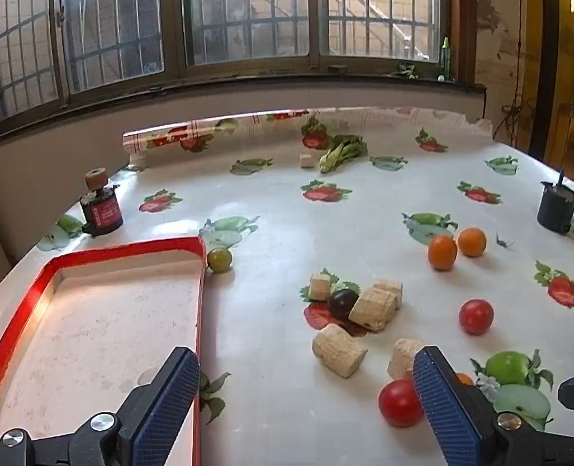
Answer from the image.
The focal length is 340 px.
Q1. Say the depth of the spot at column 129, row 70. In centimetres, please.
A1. The spot at column 129, row 70 sits about 149.2cm away.

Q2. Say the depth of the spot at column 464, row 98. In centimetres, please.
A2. The spot at column 464, row 98 sits about 133.9cm away.

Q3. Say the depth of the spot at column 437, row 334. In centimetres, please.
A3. The spot at column 437, row 334 sits about 26.6cm away.

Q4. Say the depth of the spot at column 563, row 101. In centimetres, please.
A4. The spot at column 563, row 101 sits about 105.9cm away.

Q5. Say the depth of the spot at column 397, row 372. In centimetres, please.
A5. The spot at column 397, row 372 sits about 22.2cm away.

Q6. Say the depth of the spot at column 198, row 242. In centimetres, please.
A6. The spot at column 198, row 242 sits about 36.8cm away.

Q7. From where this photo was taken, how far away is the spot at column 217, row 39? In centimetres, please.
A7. I'd say 143.0cm.

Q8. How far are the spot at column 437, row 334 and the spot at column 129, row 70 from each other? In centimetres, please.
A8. They're about 180.1cm apart.

